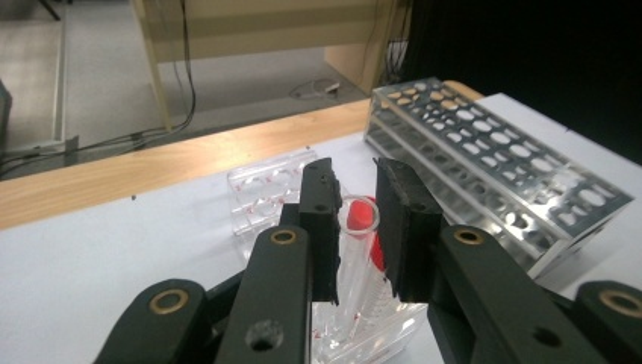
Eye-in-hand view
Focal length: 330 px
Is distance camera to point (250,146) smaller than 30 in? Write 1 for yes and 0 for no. 1
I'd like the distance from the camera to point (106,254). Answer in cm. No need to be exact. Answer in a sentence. The estimated depth of point (106,254) from the camera is 27 cm.
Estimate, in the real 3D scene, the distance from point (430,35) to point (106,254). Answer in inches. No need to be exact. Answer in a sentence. Measured point to point, point (430,35) and point (106,254) are 57 in apart.
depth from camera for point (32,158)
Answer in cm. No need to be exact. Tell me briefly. The z-distance from the camera to point (32,158) is 135 cm.
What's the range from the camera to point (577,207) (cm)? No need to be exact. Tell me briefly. Point (577,207) is at a depth of 26 cm.
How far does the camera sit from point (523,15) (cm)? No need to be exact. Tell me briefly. Looking through the camera, point (523,15) is about 109 cm away.
